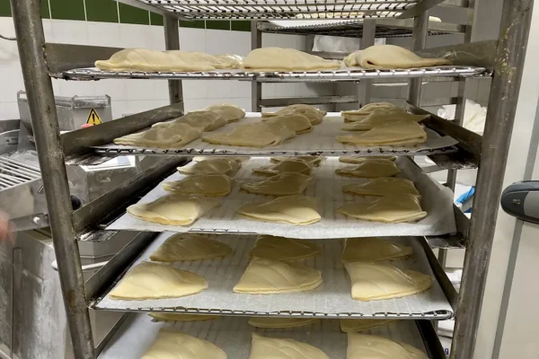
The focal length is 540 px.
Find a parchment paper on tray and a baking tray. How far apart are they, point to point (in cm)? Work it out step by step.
Parchment paper on tray: pixel (306, 142), depth ≈ 66.3 cm
Baking tray: pixel (291, 303), depth ≈ 58.0 cm
Offset in the image plane ≈ 18.1 cm
Depth offset = 66.3 − 58.0 = 8.3 cm
Total distance = √(offset in the image plane² + depth offset²) = √(18.1² + 8.3²) = 19.9 cm
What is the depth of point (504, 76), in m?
0.47
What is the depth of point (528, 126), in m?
0.67
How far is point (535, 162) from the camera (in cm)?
67.4
